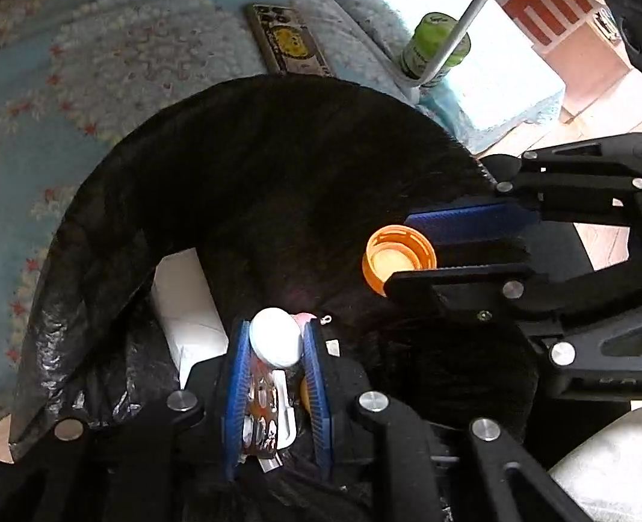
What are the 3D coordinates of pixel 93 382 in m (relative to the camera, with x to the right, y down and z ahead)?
(-0.070, 0.039, 0.095)

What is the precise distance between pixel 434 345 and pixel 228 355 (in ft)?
0.575

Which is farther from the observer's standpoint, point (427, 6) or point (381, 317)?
point (427, 6)

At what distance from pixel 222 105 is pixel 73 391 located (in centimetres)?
11.3

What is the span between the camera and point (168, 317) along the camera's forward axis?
7.71 inches

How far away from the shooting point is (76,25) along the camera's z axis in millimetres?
253

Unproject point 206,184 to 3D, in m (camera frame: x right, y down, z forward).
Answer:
(-0.051, -0.034, 0.158)

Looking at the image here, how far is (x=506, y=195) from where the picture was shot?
0.452 feet

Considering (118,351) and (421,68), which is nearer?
(118,351)

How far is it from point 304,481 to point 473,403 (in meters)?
0.115

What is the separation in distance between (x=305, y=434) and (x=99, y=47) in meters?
0.390

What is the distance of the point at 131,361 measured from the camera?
0.114m

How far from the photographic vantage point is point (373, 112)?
16.3 cm

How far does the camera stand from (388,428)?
2.88 inches

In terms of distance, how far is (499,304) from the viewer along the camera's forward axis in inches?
4.20

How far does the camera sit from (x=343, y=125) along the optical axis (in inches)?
6.58

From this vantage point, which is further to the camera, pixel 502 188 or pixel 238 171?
pixel 238 171
